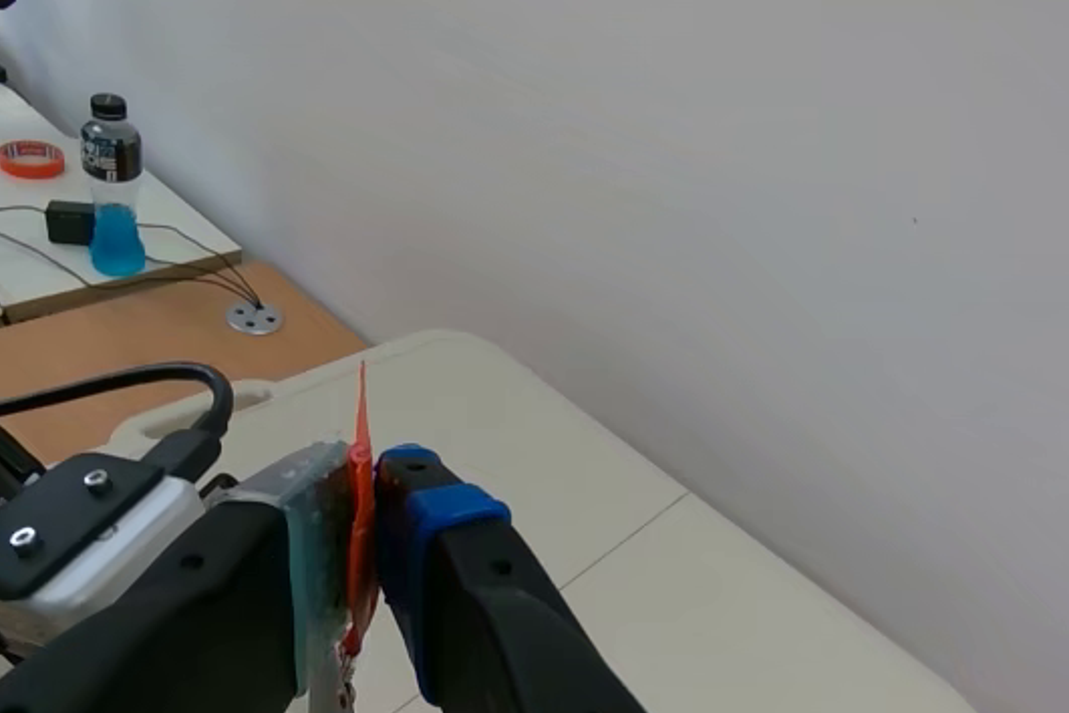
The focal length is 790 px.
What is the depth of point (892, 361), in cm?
62.3
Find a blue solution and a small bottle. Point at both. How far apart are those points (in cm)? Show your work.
Blue solution: pixel (115, 244), depth ≈ 104.2 cm
Small bottle: pixel (109, 139), depth ≈ 93.2 cm
Offset across the image ≈ 10.3 cm
Depth offset = 104.2 - 93.2 = 11.0 cm
Distance = √(offset across the image² + depth offset²) = √(10.3² + 11.0²) = 15.1 cm
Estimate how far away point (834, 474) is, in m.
0.692
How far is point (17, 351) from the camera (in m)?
0.916
